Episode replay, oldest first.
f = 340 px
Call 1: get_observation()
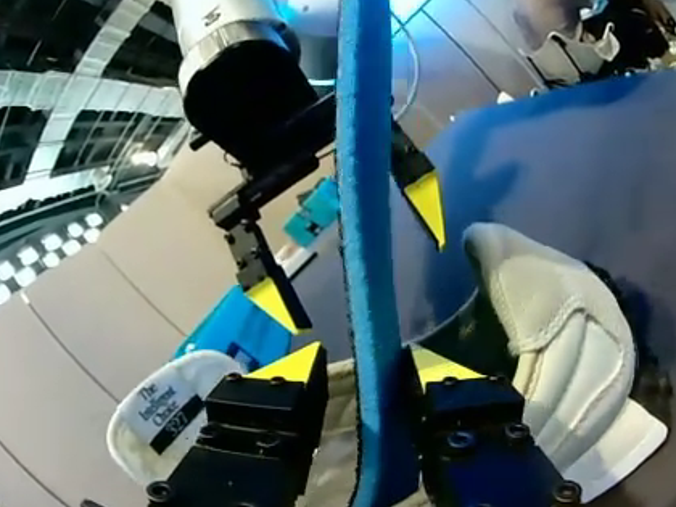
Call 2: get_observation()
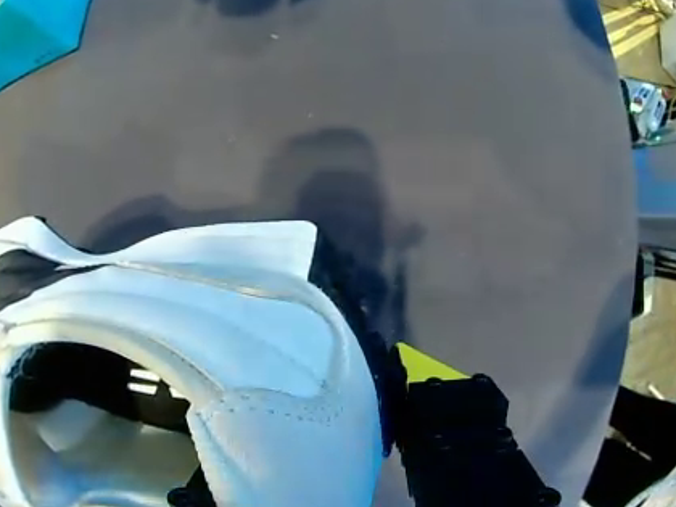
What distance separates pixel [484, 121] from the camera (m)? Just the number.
0.3

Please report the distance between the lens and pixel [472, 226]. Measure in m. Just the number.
0.3

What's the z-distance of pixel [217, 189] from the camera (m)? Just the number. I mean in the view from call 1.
2.5

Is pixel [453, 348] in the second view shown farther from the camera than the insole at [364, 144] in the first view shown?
yes

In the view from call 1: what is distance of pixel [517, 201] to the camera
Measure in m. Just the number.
0.3

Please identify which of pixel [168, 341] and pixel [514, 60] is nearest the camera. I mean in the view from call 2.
pixel [168, 341]

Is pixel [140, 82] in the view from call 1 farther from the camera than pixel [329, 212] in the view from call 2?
yes

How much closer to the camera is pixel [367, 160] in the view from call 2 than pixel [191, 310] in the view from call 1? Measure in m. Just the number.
2.1

